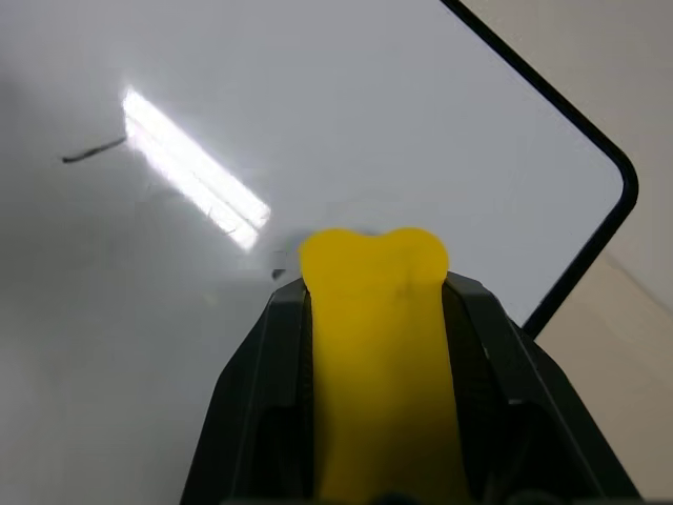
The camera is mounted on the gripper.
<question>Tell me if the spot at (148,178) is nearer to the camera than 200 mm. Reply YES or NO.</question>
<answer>YES</answer>
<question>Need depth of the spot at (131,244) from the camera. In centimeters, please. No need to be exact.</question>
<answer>~11 cm</answer>
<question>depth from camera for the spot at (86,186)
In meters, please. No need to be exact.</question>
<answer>~0.11 m</answer>
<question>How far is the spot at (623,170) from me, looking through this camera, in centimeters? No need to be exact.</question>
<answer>~13 cm</answer>
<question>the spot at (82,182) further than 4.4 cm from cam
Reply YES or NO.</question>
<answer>YES</answer>
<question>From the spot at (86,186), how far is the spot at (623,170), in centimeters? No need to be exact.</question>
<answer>~16 cm</answer>
